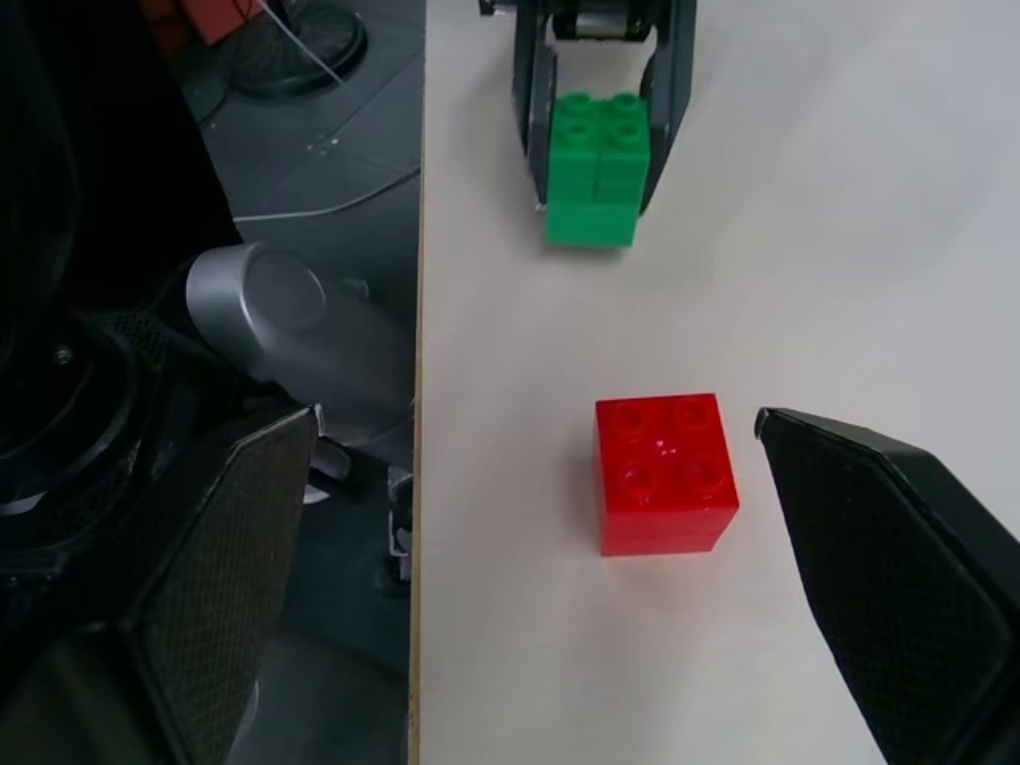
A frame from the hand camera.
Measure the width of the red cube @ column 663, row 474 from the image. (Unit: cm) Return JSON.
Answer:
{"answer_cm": 3.1}
